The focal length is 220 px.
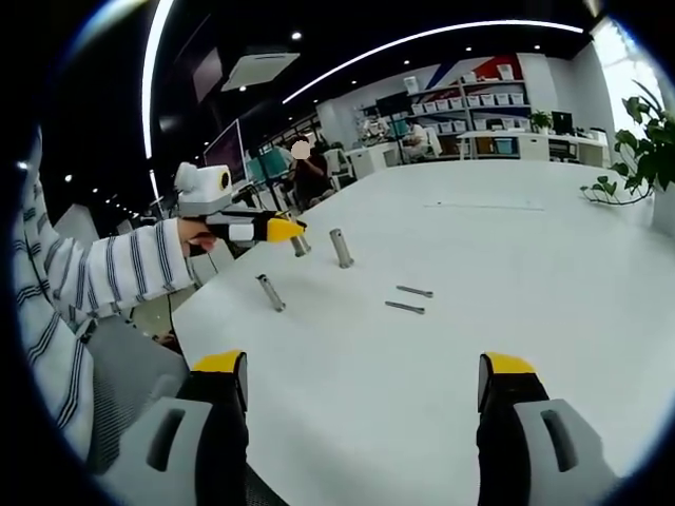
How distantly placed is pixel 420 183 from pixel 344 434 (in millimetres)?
722

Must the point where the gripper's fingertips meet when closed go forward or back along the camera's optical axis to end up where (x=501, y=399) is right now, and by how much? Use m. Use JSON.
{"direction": "back", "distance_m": 0.067}

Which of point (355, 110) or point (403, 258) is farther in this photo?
point (355, 110)

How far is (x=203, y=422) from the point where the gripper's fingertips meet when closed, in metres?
0.10

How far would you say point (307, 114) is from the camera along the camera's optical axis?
505.9 centimetres

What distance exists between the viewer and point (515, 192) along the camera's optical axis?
44.3 centimetres

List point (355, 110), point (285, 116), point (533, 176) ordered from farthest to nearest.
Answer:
point (355, 110)
point (285, 116)
point (533, 176)

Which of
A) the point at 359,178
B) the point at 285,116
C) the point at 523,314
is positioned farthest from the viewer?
the point at 359,178

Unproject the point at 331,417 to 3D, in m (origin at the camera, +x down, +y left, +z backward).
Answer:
(0.142, 0.018, -0.161)

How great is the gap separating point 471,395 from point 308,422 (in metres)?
0.14

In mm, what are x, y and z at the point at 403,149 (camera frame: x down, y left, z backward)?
(-2054, -970, -3806)

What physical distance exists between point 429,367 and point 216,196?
1.026ft

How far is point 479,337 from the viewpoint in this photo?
0.18 meters

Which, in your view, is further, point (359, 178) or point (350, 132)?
point (350, 132)

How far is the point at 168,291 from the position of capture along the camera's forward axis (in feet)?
0.73

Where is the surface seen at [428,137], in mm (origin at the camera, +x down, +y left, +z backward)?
(-2464, -1569, -3927)

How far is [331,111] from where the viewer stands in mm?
5074

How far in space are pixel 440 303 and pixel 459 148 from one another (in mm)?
5512

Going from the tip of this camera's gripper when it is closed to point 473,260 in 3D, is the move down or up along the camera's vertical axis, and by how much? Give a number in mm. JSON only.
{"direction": "up", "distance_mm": 57}

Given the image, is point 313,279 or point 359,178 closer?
point 313,279

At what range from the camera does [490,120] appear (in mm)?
3526

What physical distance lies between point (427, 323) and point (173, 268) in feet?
1.04

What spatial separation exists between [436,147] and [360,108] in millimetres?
2497

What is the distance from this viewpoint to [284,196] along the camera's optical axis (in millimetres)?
2314

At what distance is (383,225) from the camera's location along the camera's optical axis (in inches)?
19.02

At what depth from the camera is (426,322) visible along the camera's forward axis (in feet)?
0.75

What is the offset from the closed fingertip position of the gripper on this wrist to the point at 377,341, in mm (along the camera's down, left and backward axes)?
(27, -23, -102)
